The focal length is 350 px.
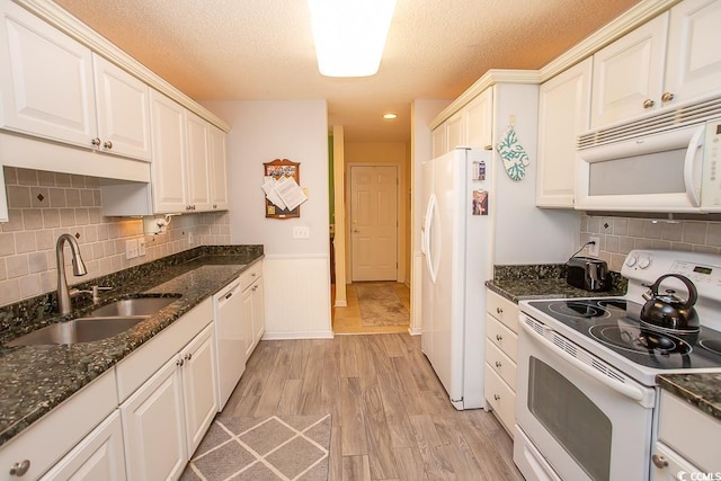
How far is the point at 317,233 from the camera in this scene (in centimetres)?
362

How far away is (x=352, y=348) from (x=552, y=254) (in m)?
1.99

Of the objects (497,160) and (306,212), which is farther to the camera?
(306,212)

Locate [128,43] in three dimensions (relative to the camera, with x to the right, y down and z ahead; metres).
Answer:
(-1.49, -1.27, 2.24)

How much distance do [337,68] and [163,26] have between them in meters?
1.05

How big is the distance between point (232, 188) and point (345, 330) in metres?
1.93

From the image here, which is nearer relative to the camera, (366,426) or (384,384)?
(366,426)

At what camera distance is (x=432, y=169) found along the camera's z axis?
2.71m

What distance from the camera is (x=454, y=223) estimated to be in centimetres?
225

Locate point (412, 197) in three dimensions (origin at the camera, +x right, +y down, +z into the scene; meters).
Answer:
(0.55, -0.45, 3.68)

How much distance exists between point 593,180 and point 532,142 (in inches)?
25.3

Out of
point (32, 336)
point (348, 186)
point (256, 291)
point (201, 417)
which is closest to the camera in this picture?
point (32, 336)

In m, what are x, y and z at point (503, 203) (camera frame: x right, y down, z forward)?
(0.92, -0.24, 2.25)

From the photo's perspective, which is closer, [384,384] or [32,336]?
[32,336]

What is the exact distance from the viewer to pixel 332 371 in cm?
295

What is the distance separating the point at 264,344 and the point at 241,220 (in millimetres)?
1277

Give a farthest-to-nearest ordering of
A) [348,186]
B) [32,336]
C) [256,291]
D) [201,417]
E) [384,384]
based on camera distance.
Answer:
[348,186] → [256,291] → [384,384] → [201,417] → [32,336]

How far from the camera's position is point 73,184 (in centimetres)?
187

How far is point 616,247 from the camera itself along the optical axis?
2.05 m

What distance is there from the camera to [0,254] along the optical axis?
4.79 ft

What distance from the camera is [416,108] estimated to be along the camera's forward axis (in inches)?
141

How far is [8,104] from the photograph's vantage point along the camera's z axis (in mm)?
1147

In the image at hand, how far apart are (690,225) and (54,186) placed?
10.1 ft
